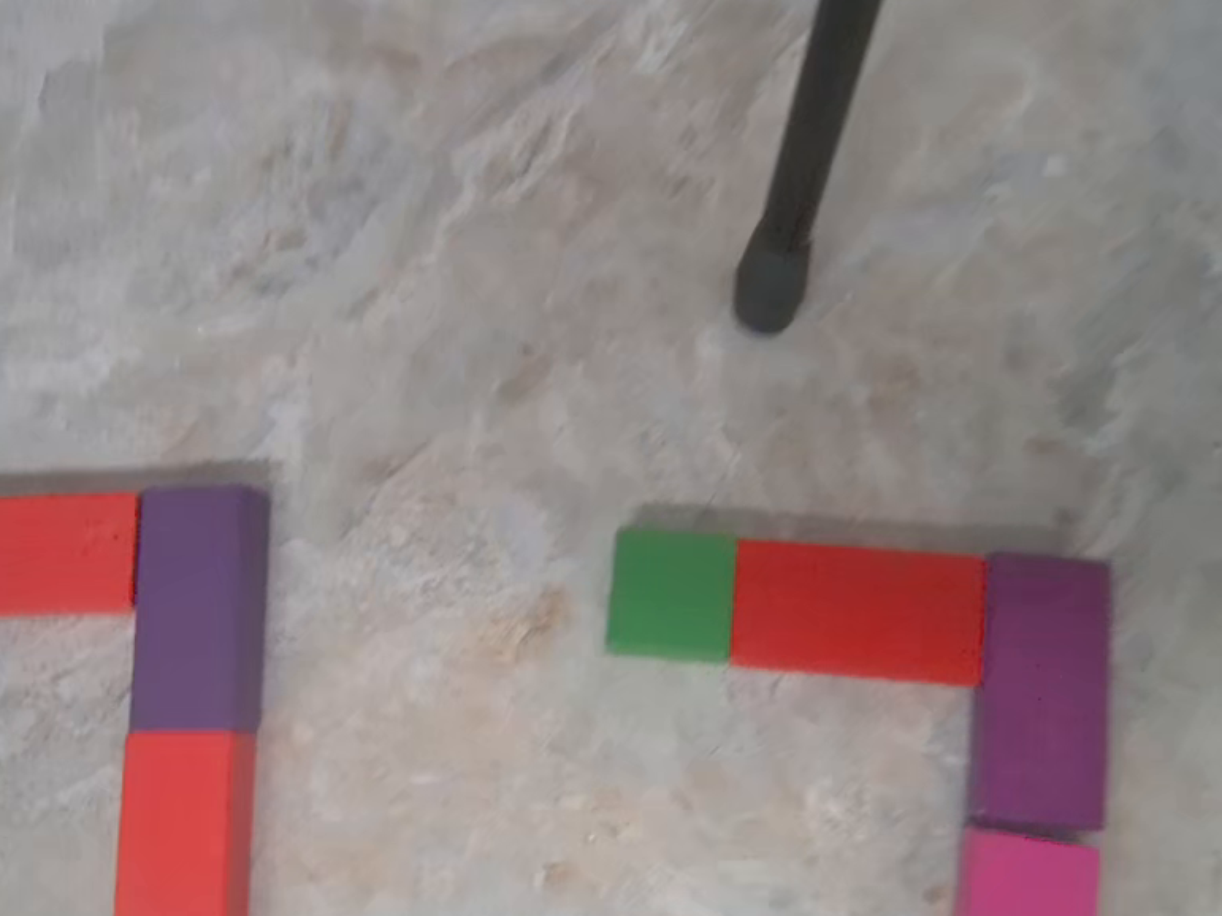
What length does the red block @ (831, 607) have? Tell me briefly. Roughly 5.9 centimeters at its longest.
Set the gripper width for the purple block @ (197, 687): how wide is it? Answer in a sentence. It's about 3.3 centimeters across.
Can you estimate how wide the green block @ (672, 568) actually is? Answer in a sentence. It measures about 3.0 centimeters.
